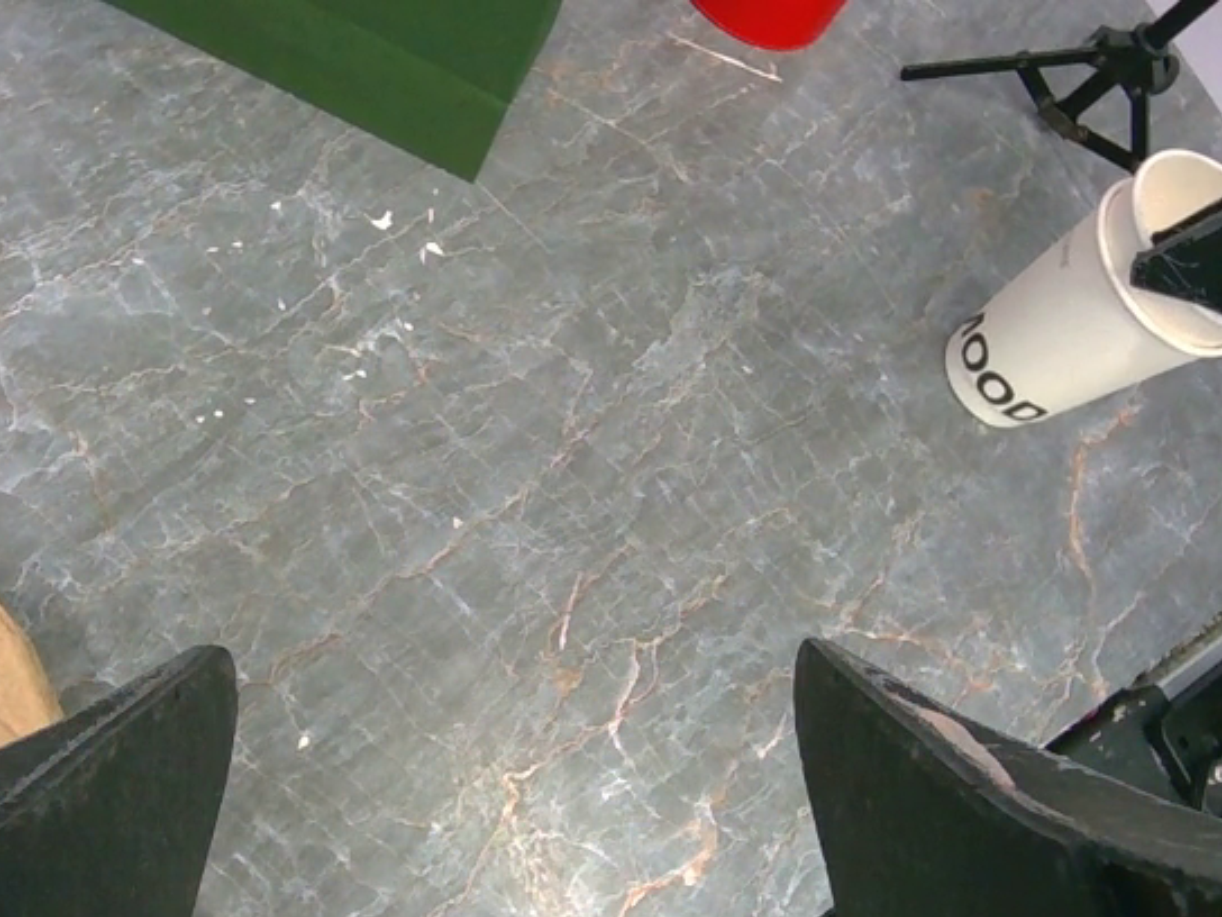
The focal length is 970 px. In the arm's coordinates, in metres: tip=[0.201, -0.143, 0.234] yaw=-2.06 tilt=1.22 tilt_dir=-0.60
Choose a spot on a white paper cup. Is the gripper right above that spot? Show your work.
White paper cup: pixel (1072, 336)
Where the gripper would land: (337, 784)
Offset right in the picture ~ 0.307 m
Offset up in the picture ~ 0.192 m
Picture right, in the arm's axes = (cos(yaw), sin(yaw)) = (cos(-2.06), sin(-2.06)) = (-0.470, -0.883)
Picture up, in the arm's axes = (-sin(yaw), cos(yaw)) = (0.883, -0.470)
Move = offset right * picture right + offset up * picture up = 0.307 * (-0.470, -0.883) + 0.192 * (0.883, -0.470) = (0.025, -0.361) m
Goal = tip + move = (0.201, -0.143) + (0.025, -0.361) = (0.226, -0.504) m
Distance to move = sqrt(0.025**2 + (-0.361)**2) = 0.362 m
Lined up (within 0.02 m)? 0.362 >= 0.02, so no
